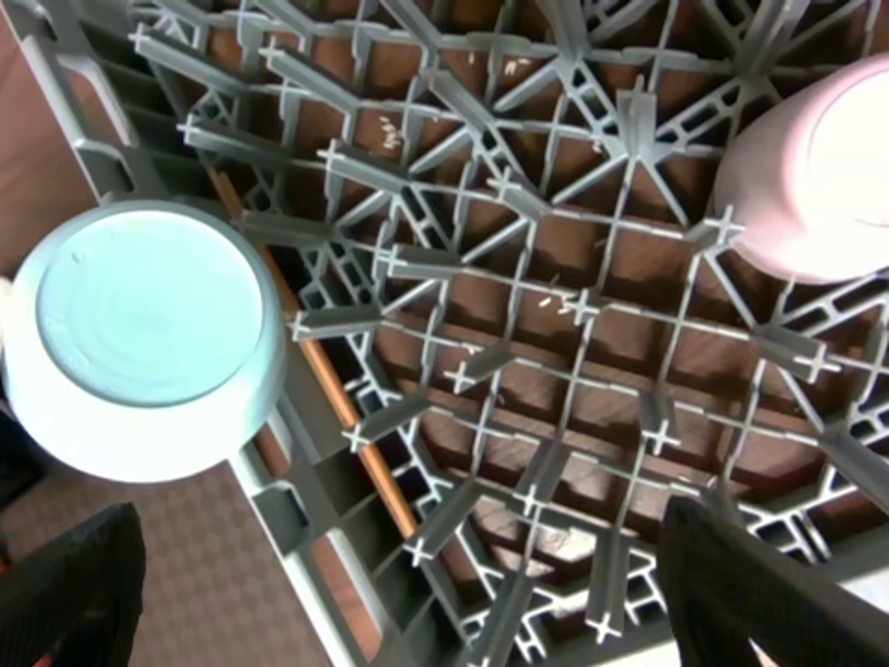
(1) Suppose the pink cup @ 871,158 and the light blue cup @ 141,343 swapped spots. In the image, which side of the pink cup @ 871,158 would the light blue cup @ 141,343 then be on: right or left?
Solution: Right.
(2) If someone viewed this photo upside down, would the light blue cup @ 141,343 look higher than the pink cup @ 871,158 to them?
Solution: Yes.
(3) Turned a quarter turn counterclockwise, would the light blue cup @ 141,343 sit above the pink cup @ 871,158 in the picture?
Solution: No.
